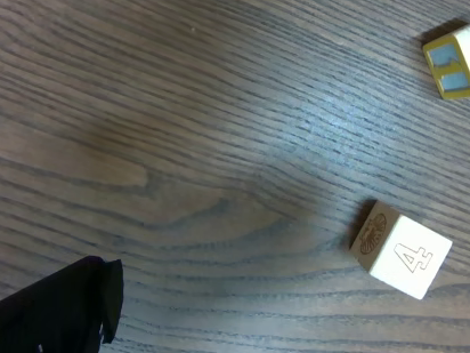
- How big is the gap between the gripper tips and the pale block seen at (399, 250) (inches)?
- ~3.3in
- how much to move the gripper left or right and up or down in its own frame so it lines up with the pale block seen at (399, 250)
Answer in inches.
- 1.9in to the right, then 1.6in down
